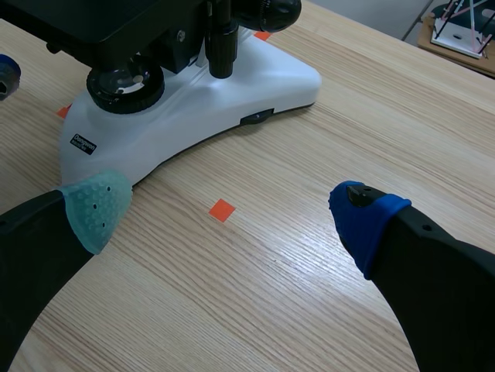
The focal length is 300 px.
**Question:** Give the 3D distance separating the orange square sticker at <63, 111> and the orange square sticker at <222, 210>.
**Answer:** The real-world distance between the orange square sticker at <63, 111> and the orange square sticker at <222, 210> is approximately 8.7 in.

